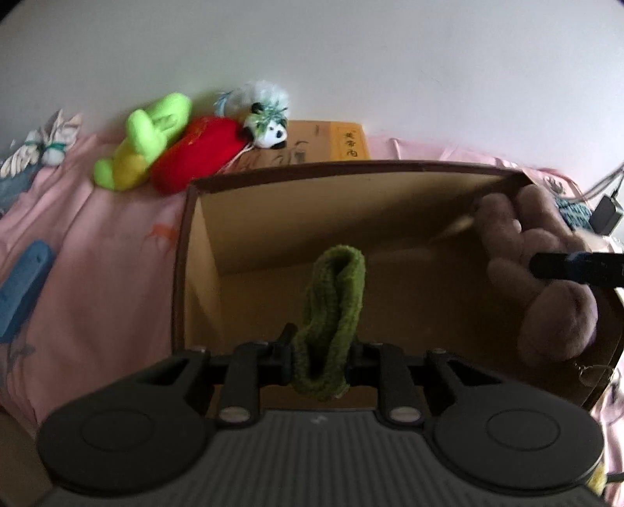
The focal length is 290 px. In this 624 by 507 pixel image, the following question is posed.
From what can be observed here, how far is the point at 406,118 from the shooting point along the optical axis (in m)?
0.441

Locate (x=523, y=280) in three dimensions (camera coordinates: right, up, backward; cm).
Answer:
(14.8, -1.6, -17.7)

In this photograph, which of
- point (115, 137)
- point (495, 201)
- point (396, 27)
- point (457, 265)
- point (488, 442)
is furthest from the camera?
point (115, 137)

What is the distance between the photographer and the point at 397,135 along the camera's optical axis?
0.466 metres

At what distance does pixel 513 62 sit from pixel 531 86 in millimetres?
66

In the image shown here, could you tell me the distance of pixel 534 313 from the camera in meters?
0.164

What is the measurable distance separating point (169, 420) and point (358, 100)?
478 millimetres

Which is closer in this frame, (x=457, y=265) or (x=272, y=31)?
(x=457, y=265)

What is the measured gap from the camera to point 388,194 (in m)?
0.224

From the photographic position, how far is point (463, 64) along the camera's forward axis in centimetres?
35.2

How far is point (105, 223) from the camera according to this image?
0.295 meters

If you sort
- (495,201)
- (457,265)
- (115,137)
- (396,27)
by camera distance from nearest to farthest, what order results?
(495,201) → (457,265) → (396,27) → (115,137)

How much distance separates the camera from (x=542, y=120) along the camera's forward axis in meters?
0.406

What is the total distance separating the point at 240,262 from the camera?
0.823ft

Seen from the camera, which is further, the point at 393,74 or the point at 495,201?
the point at 393,74

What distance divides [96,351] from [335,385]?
244 mm

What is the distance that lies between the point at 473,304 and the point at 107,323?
360mm

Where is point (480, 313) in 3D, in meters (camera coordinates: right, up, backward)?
(0.152, -0.052, -0.248)

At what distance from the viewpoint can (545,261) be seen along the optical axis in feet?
0.530

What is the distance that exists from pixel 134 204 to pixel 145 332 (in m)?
0.187

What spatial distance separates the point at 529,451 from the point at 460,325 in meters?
0.221

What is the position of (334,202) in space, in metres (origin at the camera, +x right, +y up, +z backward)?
(0.009, 0.044, -0.224)

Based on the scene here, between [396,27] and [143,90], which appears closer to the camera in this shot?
[396,27]
